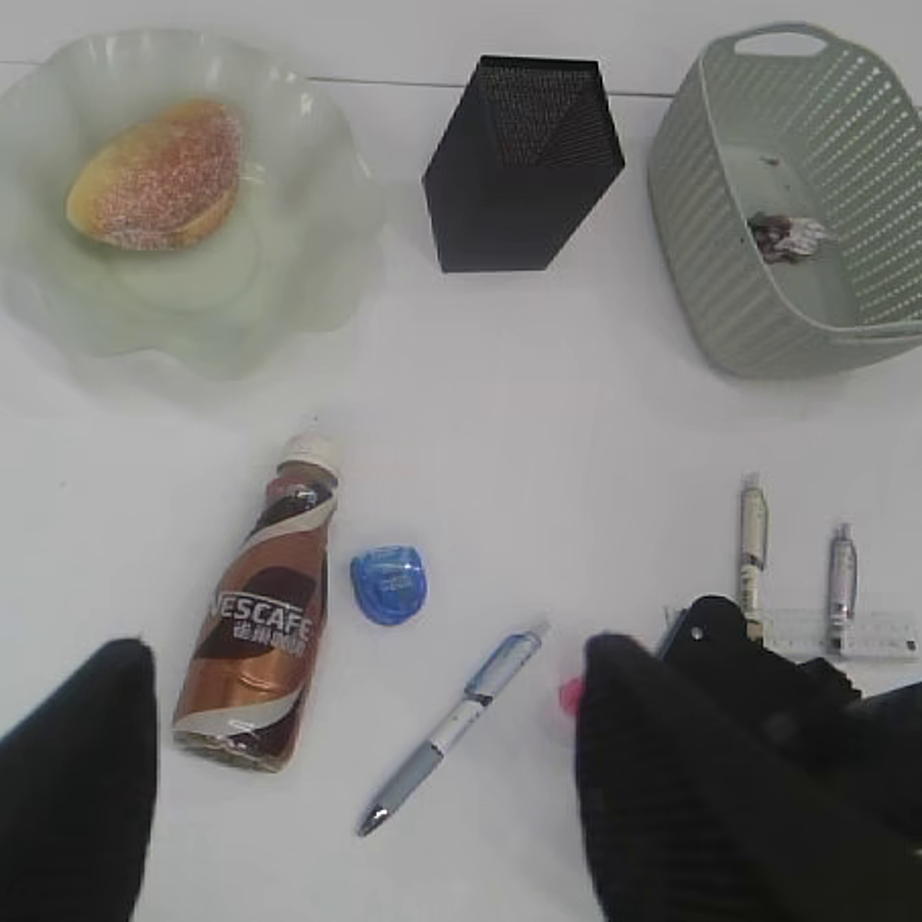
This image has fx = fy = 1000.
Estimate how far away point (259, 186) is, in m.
0.605
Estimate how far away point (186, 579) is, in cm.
51.7
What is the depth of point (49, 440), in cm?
52.8
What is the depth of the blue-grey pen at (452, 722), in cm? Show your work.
Physical size: about 14.6 cm
Edges: (359, 831), (539, 623)
Size in pixels = sqrt((539 - 359)^2 + (831 - 623)^2) = 275 px
Distance = focal length * physical size / size in pixels = 1000 * 14.6 / 275 = 53.1 cm
